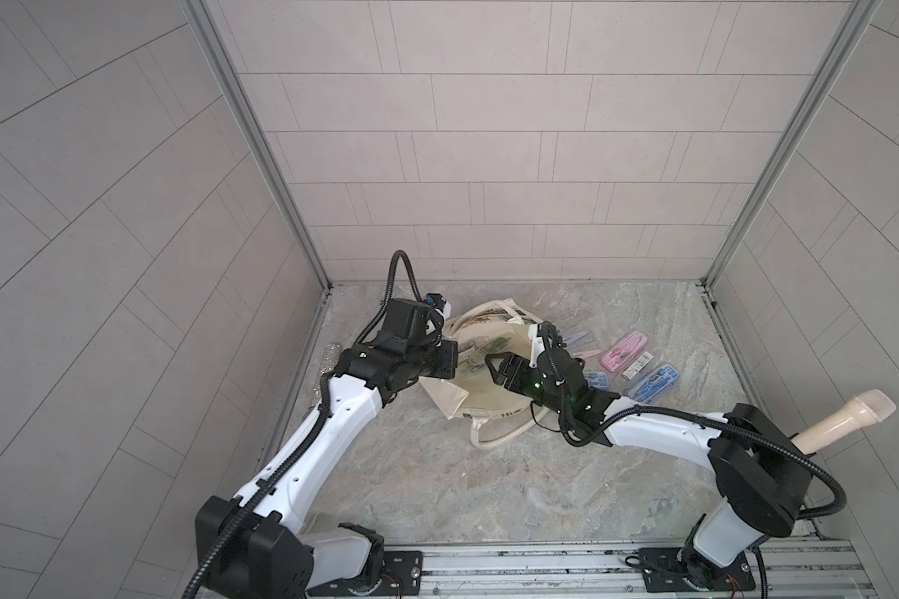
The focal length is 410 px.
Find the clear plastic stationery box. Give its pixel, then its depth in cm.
(643, 360), 101.3 cm
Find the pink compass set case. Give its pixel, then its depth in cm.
(614, 361), 102.3 cm
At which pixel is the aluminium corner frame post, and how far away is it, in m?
(860, 12), 0.721 m
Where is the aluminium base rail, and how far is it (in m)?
(516, 588), 0.723 m
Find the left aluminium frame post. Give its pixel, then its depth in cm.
(200, 15), 72.2 cm
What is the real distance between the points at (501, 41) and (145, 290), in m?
0.753
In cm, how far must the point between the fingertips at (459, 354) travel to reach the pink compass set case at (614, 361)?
43.5
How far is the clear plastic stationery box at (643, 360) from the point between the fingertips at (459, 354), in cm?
49.1
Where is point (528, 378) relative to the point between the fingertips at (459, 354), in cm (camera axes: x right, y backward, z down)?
13.0, 6.0, 3.8
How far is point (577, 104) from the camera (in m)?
0.860
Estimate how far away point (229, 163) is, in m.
0.841
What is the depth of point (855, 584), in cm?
72.1
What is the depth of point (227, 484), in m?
0.411
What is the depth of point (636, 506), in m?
0.817
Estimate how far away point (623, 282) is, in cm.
121.2
